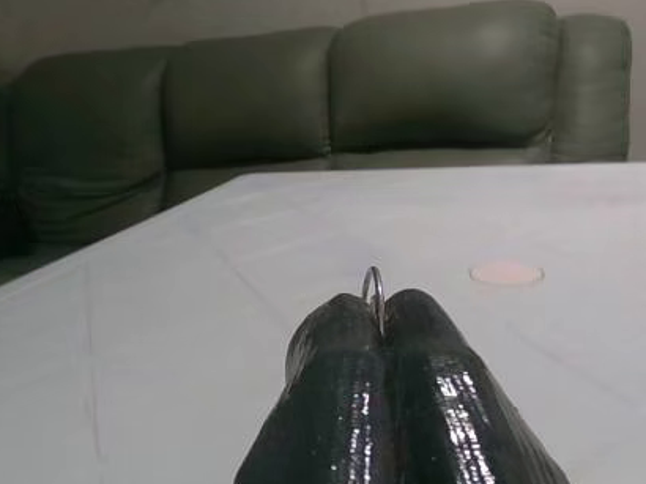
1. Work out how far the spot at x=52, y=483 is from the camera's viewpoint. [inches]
The depth is 9.5 in.
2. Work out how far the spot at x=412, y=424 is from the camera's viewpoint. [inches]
The depth is 2.5 in.
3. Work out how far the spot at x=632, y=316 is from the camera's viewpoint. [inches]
The depth is 13.7 in.
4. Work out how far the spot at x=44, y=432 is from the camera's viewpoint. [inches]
The depth is 11.0 in.
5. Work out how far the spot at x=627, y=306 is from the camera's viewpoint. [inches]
The depth is 14.2 in.
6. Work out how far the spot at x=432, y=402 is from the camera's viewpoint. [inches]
The depth is 2.6 in.
